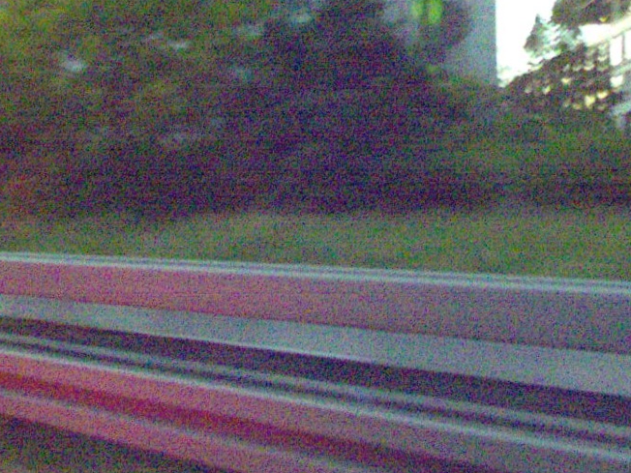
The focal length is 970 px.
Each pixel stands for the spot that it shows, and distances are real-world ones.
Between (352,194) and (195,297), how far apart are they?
11199 mm

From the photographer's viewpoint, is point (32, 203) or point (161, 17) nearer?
point (161, 17)

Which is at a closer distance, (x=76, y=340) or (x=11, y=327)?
(x=76, y=340)

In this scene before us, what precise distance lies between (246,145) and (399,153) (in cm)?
501

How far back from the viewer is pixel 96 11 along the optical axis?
3619 cm

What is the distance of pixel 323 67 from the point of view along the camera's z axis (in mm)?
29737

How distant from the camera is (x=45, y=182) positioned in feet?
130

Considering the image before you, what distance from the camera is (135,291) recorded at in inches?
834

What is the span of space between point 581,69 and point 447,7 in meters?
22.3

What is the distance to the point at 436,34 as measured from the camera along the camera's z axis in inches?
2018

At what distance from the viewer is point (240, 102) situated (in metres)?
30.9

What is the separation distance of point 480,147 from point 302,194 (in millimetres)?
6387

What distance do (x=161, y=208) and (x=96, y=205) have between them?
7.99 ft

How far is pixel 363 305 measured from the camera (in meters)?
17.8

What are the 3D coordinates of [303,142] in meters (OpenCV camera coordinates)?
(-0.39, -2.97, 31.33)

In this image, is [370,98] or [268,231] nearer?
[268,231]

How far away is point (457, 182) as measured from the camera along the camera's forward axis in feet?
96.6

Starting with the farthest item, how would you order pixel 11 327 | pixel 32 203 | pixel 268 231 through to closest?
pixel 32 203 > pixel 268 231 > pixel 11 327

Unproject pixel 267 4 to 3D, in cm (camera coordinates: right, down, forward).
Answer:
(-173, -819, 3469)

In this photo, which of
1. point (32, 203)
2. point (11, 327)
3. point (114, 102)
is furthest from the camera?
point (32, 203)

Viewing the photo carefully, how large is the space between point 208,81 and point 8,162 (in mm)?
16895

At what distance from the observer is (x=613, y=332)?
1341 cm

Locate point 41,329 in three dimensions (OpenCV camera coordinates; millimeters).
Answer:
(-3705, 1220, 13106)
